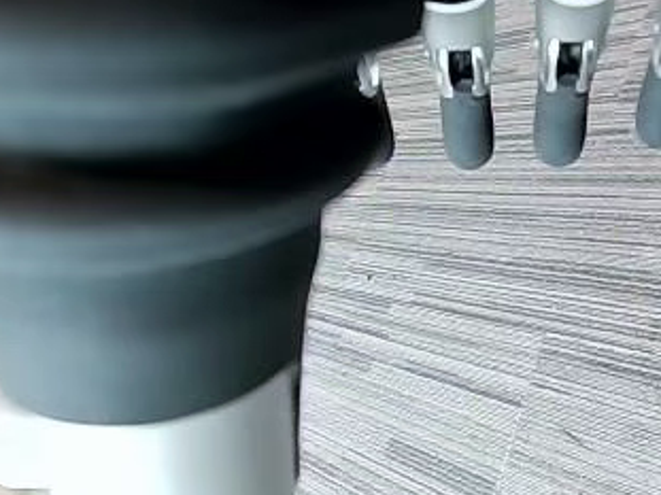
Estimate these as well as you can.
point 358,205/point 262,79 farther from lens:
point 358,205
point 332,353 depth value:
1108 mm
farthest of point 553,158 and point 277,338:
point 553,158
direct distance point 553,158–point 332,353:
956 mm
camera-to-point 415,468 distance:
889 mm
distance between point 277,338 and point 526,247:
864 mm
